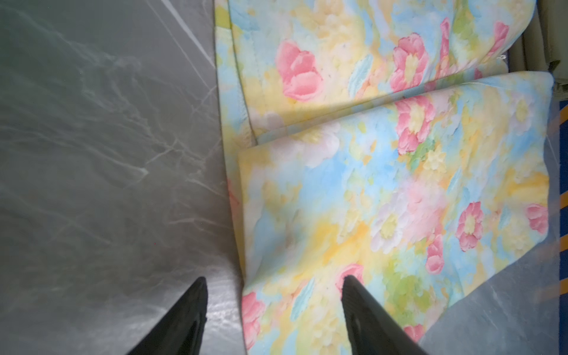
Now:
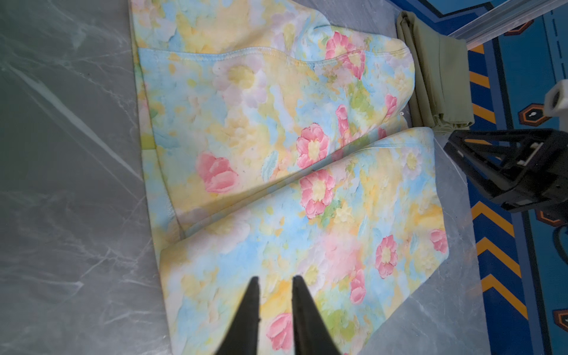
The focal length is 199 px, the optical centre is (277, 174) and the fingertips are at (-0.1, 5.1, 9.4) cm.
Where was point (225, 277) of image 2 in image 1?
[307, 199]
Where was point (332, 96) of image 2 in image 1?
[437, 5]
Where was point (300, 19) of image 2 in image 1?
out of view
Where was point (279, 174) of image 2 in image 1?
[367, 91]
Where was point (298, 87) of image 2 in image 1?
out of view
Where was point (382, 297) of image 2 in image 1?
[462, 273]
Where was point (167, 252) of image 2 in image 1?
[246, 152]
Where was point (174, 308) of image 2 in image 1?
[252, 218]
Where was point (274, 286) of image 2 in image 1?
[354, 225]
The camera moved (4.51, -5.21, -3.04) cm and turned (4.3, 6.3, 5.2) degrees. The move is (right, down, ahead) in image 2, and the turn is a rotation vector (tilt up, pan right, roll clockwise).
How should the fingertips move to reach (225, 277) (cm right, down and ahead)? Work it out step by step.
Match in image 1: (307, 199)
Lens distortion: small
Without the rotation = (307, 199) rotated by (-4.3, -6.3, -5.2) degrees = (288, 212)
Shift in y = 212 - 277 = -65 px
Pixels from centre = 212 - 174 = 38 px
Depth = (focal length * move down - pixels from centre * move ahead) / shift = (199 * (-5.21) - 38 * (-3.04)) / (-65) = (-1036.79 - (-115.52)) / (-65) = -921.27 / (-65) = 14.2 cm
Right of the camera ~ -3.7 cm
Down from the camera ~ 6.9 cm
From the fingertips = (right, down, depth) - fingertips = (-3.7, 6.9, 14.2) - (-0.1, 5.1, 9.4) = (-3.6, 1.8, 4.8) cm
Is that point where the fingertips would close? no
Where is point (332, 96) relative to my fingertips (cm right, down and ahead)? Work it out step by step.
Match in image 1: (437, 5)
Lens distortion: small
Without the rotation = (437, 5) rotated by (-4.3, -6.3, -5.2) degrees = (383, 29)
Shift in y = 29 - 96 = -67 px
Pixels from centre = 29 - 174 = -145 px
Depth = (focal length * move down - pixels from centre * move ahead) / shift = (199 * (-5.21) - (-145) * (-3.04)) / (-67) = (-1036.79 - 440.8) / (-67) = -1477.59 / (-67) = 22.1 cm
Right of the camera ~ 6.1 cm
Down from the camera ~ -8.0 cm
From the fingertips = (right, down, depth) - fingertips = (6.1, -8.0, 22.1) - (-0.1, 5.1, 9.4) = (6.2, -13.1, 12.7) cm
Is that point where the fingertips would close? no
